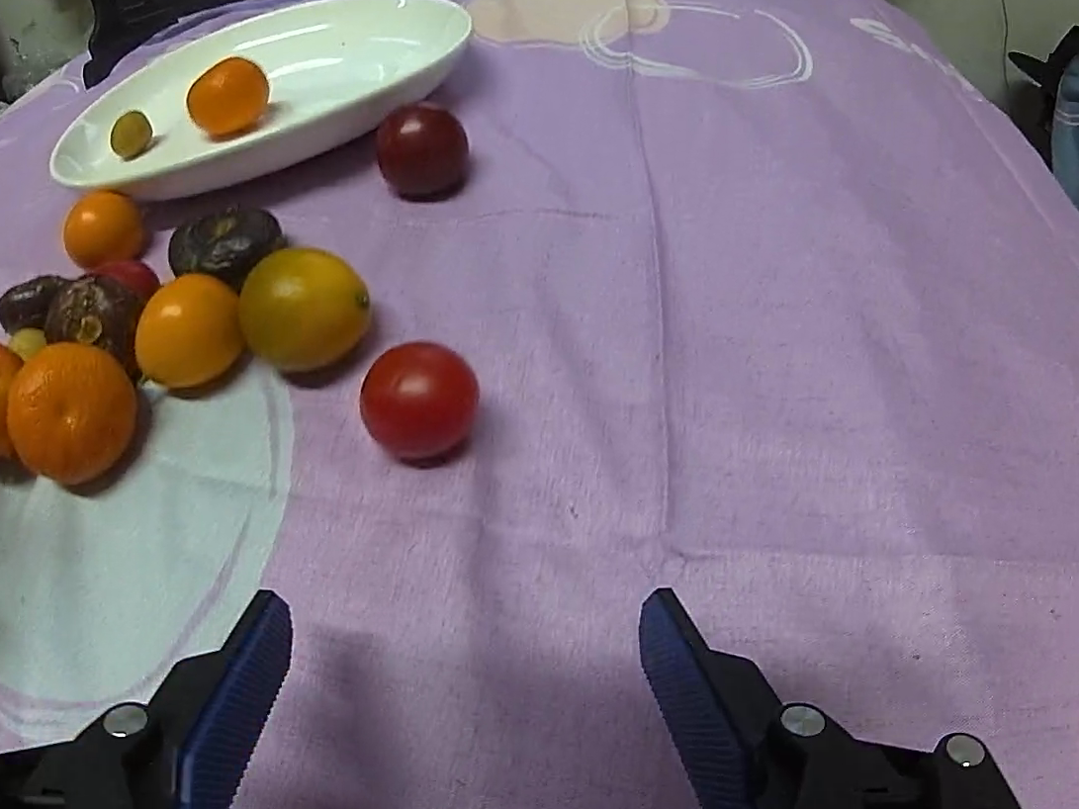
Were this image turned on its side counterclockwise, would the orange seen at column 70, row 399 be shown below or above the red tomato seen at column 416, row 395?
below

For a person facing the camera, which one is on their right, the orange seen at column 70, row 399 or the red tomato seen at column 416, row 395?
the orange

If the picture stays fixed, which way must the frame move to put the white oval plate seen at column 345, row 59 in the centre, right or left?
left

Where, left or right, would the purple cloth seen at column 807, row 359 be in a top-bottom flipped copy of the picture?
right

